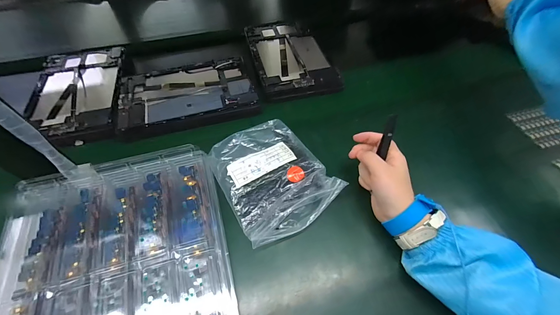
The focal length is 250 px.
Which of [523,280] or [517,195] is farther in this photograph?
[517,195]

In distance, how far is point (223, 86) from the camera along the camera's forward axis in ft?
1.515

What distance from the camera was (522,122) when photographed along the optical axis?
42.5cm

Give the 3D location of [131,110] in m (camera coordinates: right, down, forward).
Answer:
(-0.250, -0.079, 0.424)

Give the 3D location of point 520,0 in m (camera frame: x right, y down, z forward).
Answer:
(0.357, -0.234, 0.376)

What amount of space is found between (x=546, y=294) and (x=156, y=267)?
379 millimetres

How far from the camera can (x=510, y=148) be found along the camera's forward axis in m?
0.460

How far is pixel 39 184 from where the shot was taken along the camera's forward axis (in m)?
0.317

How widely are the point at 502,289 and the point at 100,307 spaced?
0.387 m

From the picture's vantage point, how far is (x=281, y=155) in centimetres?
37.2

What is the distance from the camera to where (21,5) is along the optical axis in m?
0.934

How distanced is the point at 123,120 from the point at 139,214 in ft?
0.620

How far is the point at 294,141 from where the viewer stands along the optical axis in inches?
15.86

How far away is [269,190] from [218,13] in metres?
0.909

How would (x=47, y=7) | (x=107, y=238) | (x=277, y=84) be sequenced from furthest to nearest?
(x=47, y=7) > (x=277, y=84) > (x=107, y=238)

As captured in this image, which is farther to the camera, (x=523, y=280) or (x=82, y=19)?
(x=82, y=19)

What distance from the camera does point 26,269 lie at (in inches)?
10.64

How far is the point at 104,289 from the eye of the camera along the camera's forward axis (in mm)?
259

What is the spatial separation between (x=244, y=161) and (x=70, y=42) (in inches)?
49.54

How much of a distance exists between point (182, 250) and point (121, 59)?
1.410 ft

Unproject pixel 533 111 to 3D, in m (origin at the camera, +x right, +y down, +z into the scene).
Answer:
(0.400, -0.073, 0.399)

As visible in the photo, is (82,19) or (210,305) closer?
(210,305)

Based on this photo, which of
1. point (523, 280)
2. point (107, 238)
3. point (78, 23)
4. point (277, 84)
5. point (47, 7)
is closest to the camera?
point (523, 280)
